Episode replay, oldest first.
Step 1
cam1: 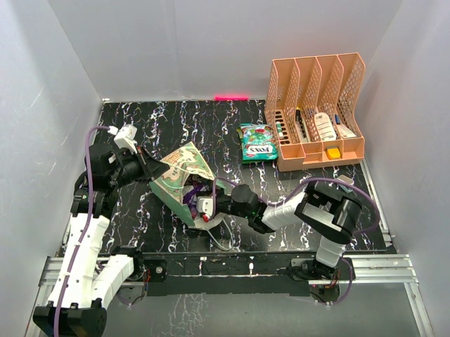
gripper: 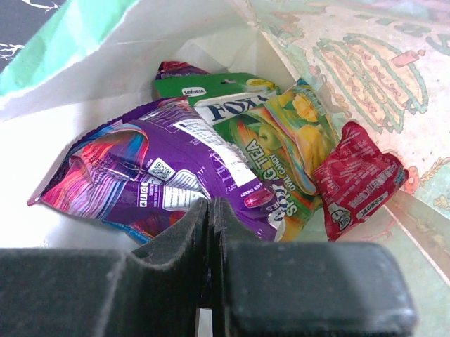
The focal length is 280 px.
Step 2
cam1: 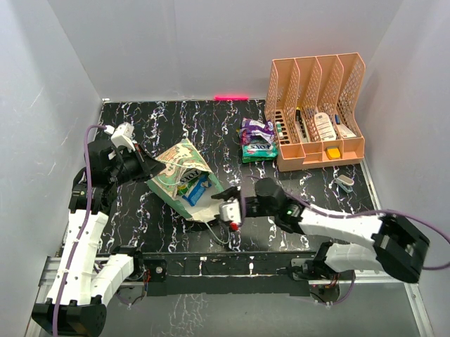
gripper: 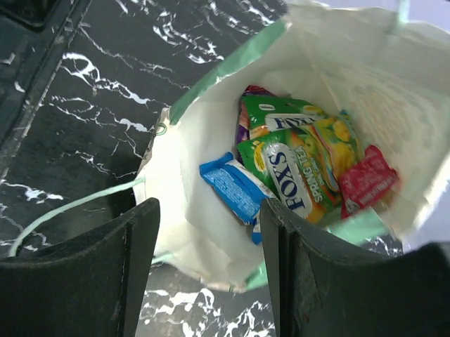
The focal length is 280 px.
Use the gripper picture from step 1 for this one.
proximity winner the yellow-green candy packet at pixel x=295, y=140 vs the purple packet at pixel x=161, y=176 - the purple packet
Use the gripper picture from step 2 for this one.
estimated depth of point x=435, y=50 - 16 cm
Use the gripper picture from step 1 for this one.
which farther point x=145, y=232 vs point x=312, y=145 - point x=312, y=145
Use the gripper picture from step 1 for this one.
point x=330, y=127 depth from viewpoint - 26 cm
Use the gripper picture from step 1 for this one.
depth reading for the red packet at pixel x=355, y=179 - 22 cm
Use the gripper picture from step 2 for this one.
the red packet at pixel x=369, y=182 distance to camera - 31 cm
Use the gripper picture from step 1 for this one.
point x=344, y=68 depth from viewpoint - 22 cm
